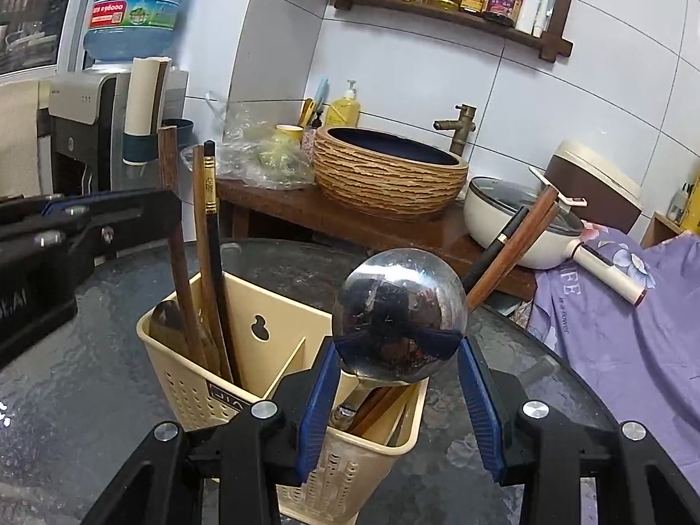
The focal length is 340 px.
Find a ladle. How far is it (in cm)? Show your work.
Pixel: (400, 314)
Edges: (334, 337), (460, 340)
Size in pixels = sqrt((460 - 334)^2 + (340 - 337)^2) = 126 px
True size ≈ 4.4 cm
Depth = focal length * true size / size in pixels = 340 * 4.4 / 126 = 11.9 cm
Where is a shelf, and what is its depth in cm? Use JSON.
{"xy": [453, 16], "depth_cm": 79.8}
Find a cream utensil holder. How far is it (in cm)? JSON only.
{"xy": [219, 387], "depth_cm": 12.7}
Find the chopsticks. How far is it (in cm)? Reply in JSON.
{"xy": [204, 253], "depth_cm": 17.6}
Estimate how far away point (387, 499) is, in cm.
23.0
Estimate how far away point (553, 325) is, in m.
0.638
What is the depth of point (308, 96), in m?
1.052
